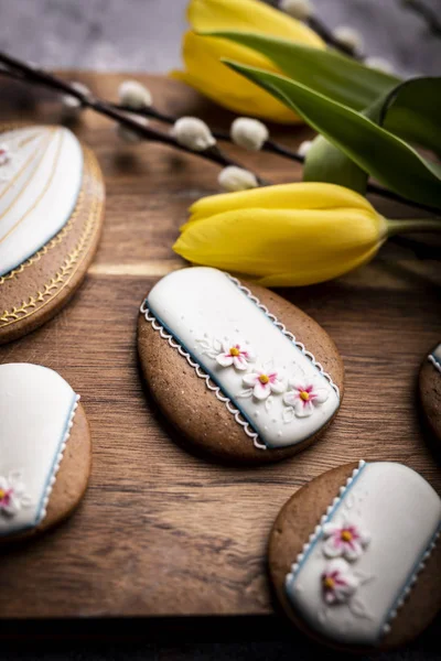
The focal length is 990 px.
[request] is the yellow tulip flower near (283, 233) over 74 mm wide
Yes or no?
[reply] No.
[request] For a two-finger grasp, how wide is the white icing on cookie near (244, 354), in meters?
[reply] 0.024 m, roughly.
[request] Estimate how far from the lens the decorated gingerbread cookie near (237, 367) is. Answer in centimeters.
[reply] Maybe 28.3 cm.
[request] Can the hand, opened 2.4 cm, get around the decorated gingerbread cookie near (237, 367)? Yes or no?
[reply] No.
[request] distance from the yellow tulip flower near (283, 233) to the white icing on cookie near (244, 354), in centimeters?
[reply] About 3.8 cm apart.
